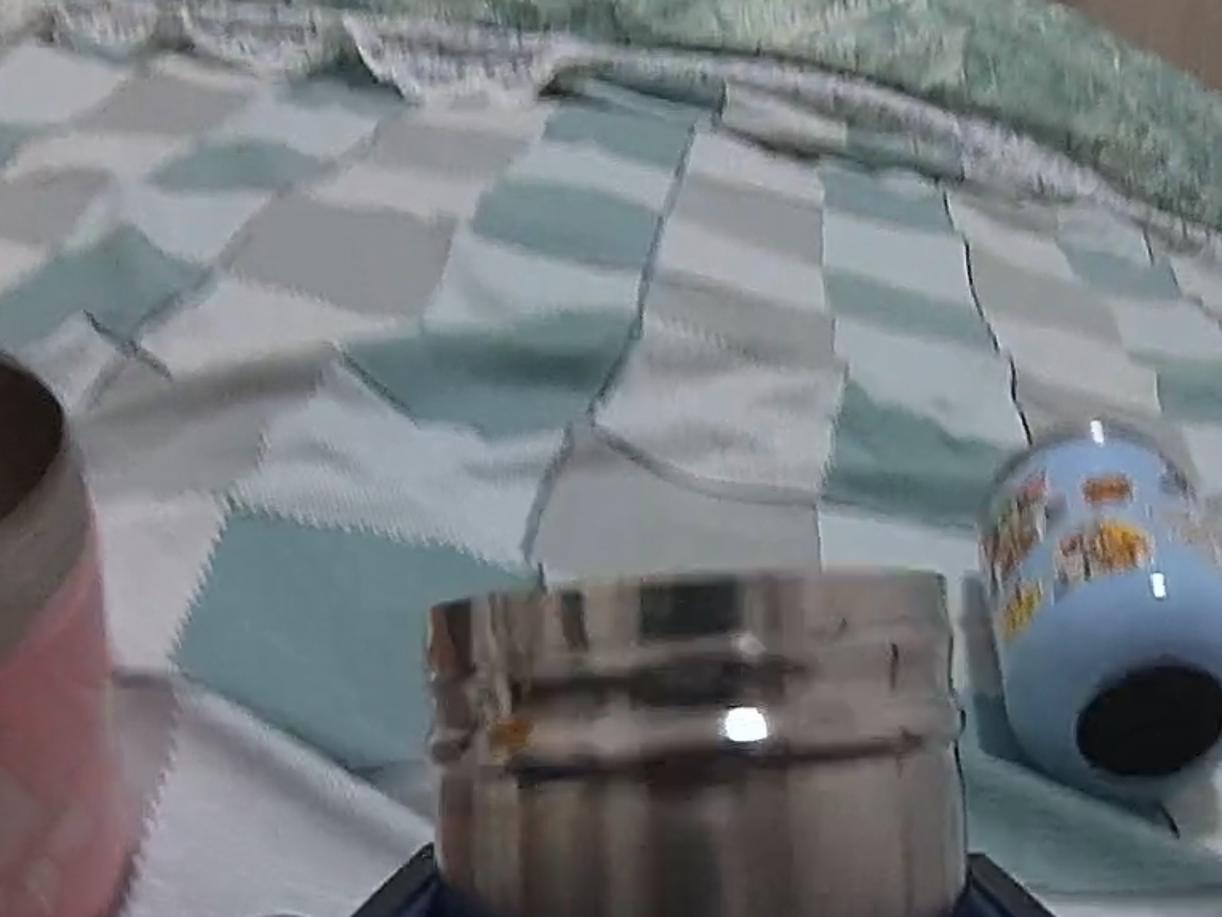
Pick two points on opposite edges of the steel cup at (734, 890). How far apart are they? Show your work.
True size ≈ 5.0 cm
Opposite edges: (464, 901), (961, 881)
Size in the image = √((961 - 464)² + (901 - 881)²) = 497 px
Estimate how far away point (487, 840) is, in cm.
11.4
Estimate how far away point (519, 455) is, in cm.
41.7
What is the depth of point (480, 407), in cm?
43.5
